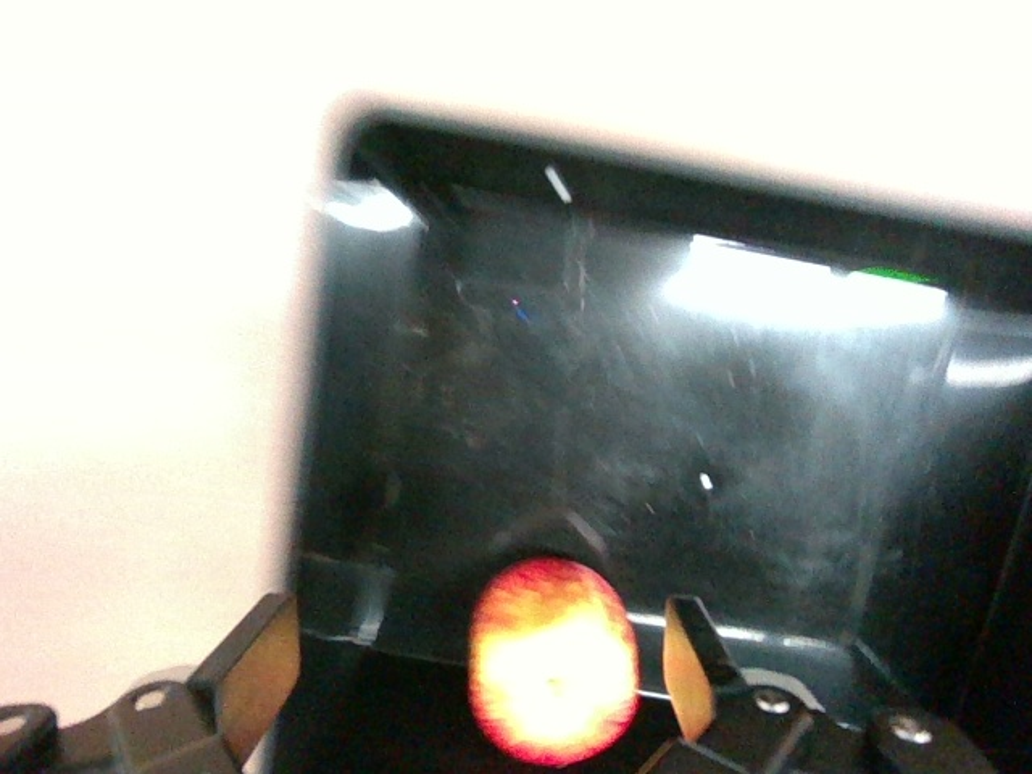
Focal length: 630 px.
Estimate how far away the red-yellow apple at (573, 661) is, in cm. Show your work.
Actual span ~ 6.4 cm
Endpoints: (468, 661), (639, 661)
Apparent span = 639 - 468 = 171 px
Distance = focal length * actual span / apparent span = 630 * 6.4 / 171 = 23.6 cm
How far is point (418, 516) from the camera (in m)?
0.281
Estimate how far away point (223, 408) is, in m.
0.278
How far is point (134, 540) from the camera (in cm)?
29.0
